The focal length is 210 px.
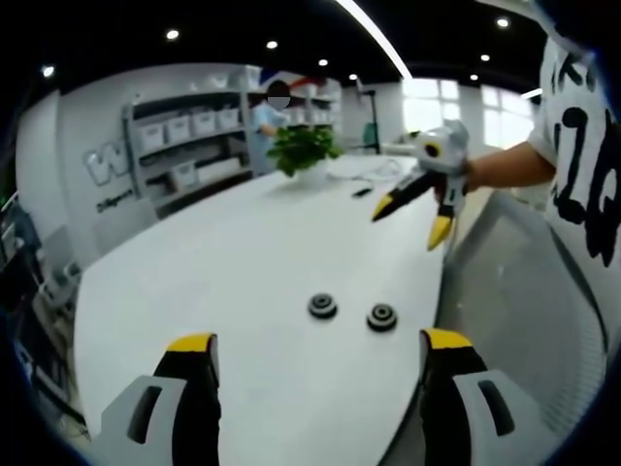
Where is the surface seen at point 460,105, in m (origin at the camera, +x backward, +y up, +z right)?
(-3.097, 3.039, 3.286)

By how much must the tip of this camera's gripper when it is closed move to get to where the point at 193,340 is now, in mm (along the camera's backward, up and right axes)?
(33, 6, -66)

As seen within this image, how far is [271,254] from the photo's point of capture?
0.48 metres

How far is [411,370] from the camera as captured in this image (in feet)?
0.65

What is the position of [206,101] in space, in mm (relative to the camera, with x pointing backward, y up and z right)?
(-1906, 1732, -1390)

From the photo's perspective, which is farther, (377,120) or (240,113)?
(377,120)

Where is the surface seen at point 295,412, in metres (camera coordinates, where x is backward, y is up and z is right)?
(-0.171, -0.195, -0.023)

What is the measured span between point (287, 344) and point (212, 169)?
2600 millimetres

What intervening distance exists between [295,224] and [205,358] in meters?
0.54

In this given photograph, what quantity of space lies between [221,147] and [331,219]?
2819 mm

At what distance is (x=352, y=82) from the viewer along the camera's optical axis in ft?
13.12

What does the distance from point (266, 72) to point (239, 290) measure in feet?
13.10

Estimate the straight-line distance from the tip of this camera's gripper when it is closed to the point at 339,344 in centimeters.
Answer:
16.4

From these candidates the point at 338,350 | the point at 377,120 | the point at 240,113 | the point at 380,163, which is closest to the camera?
the point at 338,350

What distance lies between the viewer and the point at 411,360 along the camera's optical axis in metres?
0.21

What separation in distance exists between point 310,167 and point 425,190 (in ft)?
2.19

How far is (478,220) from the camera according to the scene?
11.45 inches

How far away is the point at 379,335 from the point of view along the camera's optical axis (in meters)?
0.26

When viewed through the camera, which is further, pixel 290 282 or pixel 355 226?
pixel 355 226

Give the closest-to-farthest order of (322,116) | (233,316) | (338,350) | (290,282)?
(338,350), (233,316), (290,282), (322,116)

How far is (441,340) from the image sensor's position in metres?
0.08

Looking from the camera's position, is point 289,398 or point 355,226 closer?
point 289,398

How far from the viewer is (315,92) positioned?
3.21 m

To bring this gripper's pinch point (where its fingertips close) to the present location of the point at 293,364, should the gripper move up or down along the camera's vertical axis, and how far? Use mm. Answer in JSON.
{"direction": "down", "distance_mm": 104}

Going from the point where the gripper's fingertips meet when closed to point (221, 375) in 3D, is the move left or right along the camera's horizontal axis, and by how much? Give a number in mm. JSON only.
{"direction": "left", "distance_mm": 131}

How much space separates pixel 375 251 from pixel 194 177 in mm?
2391

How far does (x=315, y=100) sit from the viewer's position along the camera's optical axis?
3409 mm
